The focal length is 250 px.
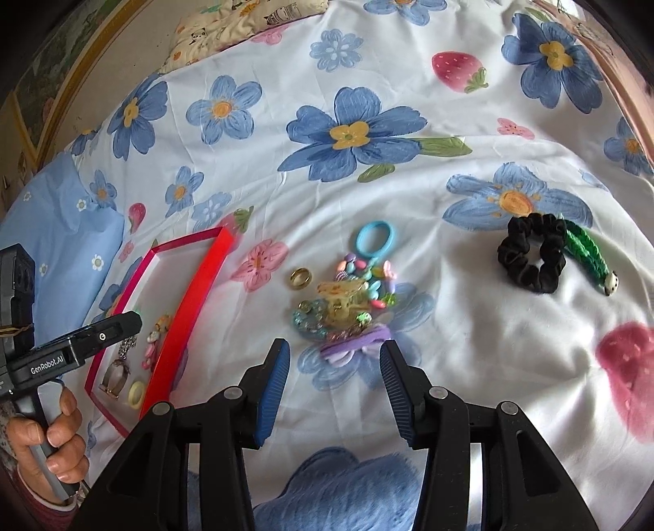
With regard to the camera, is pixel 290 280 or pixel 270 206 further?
pixel 270 206

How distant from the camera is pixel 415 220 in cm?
22.8

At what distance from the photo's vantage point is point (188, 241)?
1.129 feet

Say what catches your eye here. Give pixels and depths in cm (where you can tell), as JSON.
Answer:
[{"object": "black scrunchie", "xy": [531, 257], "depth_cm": 15.0}, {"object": "green braided clip", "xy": [584, 249]}, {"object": "pillow", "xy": [245, 20]}, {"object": "purple hair tie", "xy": [355, 341]}, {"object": "gold ring", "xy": [301, 279]}, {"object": "blue hair tie", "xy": [376, 239]}]

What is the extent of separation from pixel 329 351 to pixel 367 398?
4.3cm

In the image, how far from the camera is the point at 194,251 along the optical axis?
349mm

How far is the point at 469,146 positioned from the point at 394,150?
0.396 feet

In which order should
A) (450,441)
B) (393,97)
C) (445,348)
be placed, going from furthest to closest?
(393,97), (445,348), (450,441)

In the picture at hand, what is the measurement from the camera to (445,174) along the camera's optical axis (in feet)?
0.888

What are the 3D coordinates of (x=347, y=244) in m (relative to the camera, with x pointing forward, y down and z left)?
(0.248, -0.035, -0.016)

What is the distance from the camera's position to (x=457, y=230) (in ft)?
0.656

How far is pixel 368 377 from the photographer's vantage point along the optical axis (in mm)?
161

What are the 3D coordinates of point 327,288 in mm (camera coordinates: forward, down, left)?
(199, 7, 3)

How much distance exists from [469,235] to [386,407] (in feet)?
0.511

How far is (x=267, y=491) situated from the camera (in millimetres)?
115

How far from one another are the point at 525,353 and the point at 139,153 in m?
0.822

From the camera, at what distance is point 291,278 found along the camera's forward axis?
25.4 centimetres

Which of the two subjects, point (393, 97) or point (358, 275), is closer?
point (358, 275)
